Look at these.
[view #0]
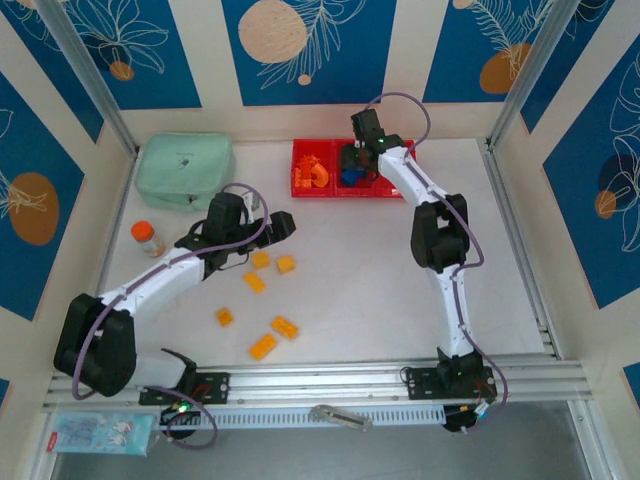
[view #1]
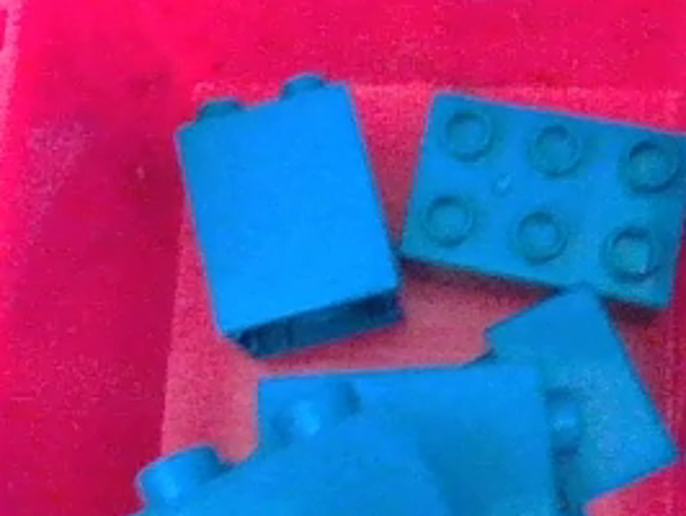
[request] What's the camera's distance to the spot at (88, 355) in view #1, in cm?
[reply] About 16.1 centimeters.
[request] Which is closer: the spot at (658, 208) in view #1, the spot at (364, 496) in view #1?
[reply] The spot at (364, 496) in view #1.
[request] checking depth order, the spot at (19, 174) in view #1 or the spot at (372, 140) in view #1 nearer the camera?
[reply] The spot at (19, 174) in view #1.
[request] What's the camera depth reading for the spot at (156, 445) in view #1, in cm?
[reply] About 19.1 centimeters.
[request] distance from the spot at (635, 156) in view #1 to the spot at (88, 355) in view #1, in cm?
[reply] About 9.9 centimeters.
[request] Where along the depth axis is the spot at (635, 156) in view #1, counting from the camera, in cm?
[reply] About 17.9 centimeters.
